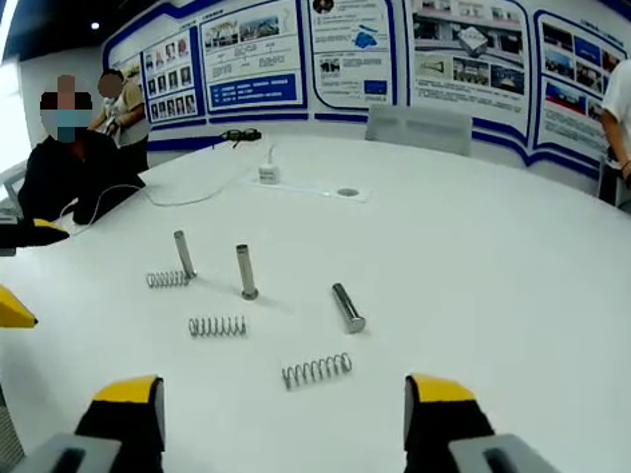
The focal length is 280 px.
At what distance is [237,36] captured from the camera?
2.112 metres

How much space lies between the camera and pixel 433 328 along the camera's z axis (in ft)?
0.768

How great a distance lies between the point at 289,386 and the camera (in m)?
0.185

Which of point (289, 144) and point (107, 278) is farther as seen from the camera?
point (289, 144)

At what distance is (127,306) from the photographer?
0.823 feet

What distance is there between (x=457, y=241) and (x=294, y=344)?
28.1cm

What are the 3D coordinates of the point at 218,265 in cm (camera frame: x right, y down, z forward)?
(-11.7, 3.5, 32.5)

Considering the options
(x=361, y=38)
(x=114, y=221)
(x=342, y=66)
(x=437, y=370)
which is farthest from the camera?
(x=342, y=66)

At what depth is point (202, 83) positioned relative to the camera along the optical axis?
253.0cm

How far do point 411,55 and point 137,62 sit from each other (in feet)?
11.207

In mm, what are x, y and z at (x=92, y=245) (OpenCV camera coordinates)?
(-380, 11, 373)

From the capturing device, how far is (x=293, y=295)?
10.93 inches

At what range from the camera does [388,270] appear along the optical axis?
315 mm

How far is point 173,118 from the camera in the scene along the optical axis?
2.943 m

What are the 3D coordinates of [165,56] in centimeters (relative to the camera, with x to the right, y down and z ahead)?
(-172.8, -220.9, 251.8)

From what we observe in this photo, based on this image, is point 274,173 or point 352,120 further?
point 352,120

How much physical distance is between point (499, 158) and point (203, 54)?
291.1 cm

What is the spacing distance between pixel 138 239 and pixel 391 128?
0.980m

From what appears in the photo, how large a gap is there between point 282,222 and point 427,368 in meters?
0.296

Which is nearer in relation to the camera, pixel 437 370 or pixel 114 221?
pixel 437 370

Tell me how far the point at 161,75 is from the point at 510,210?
370.4 centimetres

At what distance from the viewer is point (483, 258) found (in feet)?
1.090

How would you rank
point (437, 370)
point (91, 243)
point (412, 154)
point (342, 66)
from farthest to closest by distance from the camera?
point (342, 66), point (412, 154), point (91, 243), point (437, 370)
